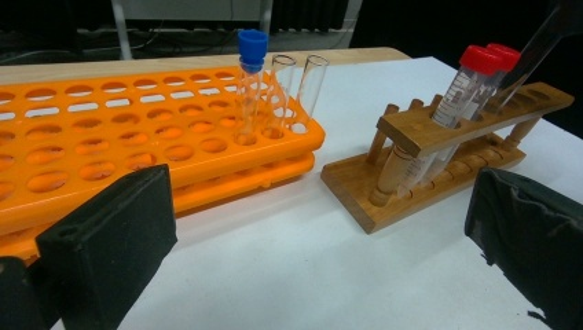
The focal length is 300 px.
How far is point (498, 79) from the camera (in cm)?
19.6
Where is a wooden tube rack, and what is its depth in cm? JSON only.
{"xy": [420, 138], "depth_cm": 18.0}
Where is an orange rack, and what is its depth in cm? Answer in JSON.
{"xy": [90, 129], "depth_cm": 18.9}
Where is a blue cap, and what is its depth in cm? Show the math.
Position in the image: (253, 37)
Edge pixels: (239, 51), (266, 51)
Size in pixels = 266 − 239 = 27 px
Real size ≈ 1.4 cm
Depth = focal length × real size / size in pixels = 300 × 1.4 / 27 = 15.6 cm
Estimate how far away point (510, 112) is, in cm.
23.5
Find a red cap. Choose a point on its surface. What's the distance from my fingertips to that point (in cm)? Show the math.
Where the fingertips would meet: pixel (316, 185), depth ≈ 11.4 cm
Red cap: pixel (480, 59), depth ≈ 17.4 cm
Forward = object depth − fingertip depth = 17.4 − 11.4 = 6.0 cm
Right of the fingertips ≈ 10.2 cm
Down from the fingertips ≈ -7.0 cm
Straight-line distance = √(forward² + right² + down²) = √(6.0² + 10.2² + (-7.0)²) = 13.7 cm
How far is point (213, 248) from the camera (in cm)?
19.6
